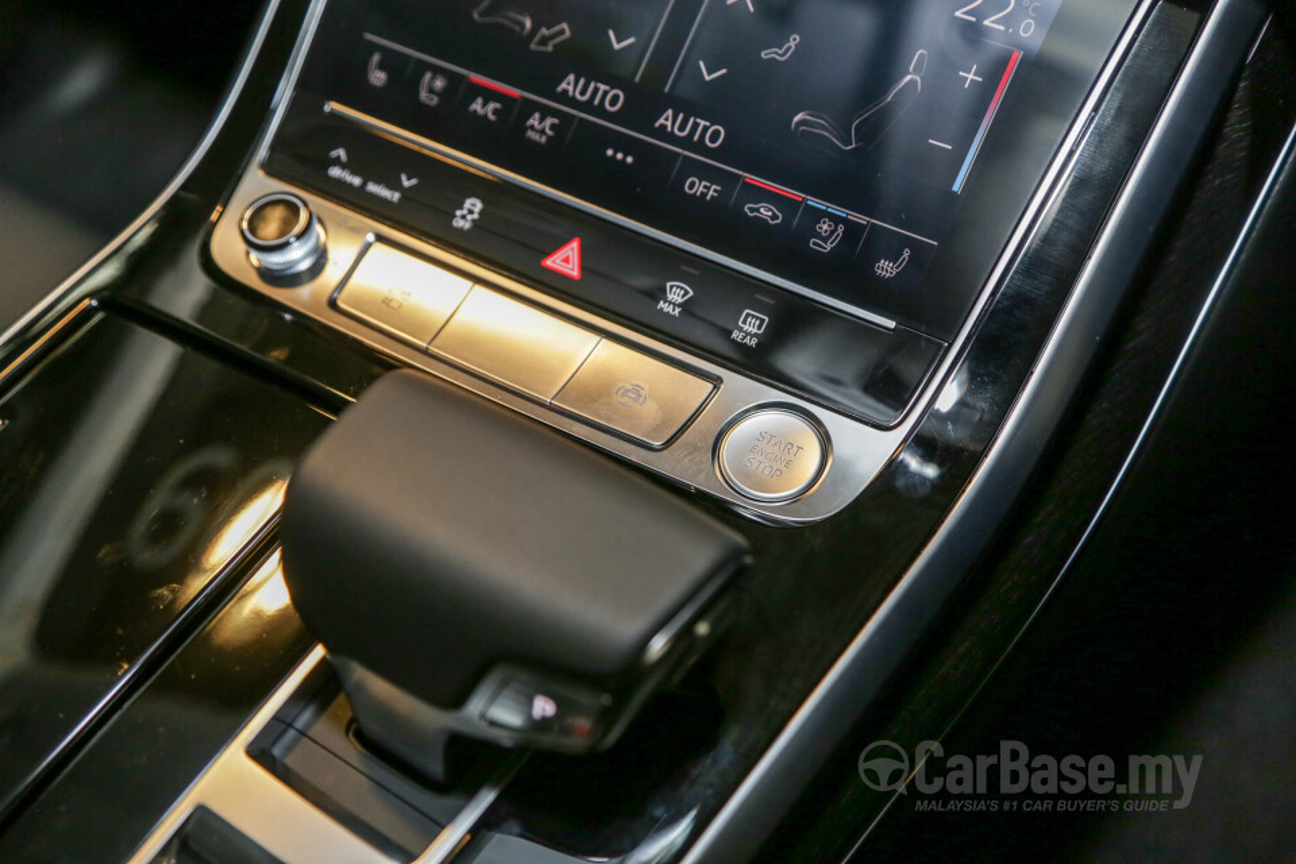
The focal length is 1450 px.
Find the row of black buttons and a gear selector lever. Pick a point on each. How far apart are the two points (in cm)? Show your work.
Row of black buttons: pixel (612, 269), depth ≈ 45.9 cm
Gear selector lever: pixel (492, 574), depth ≈ 34.2 cm
Difference across the image ≈ 8.9 cm
Depth difference = 45.9 − 34.2 = 11.7 cm
Total distance = √(difference across the image² + depth difference²) = √(8.9² + 11.7²) = 14.7 cm
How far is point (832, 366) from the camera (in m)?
0.43
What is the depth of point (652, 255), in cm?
45.7
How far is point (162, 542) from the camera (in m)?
0.44
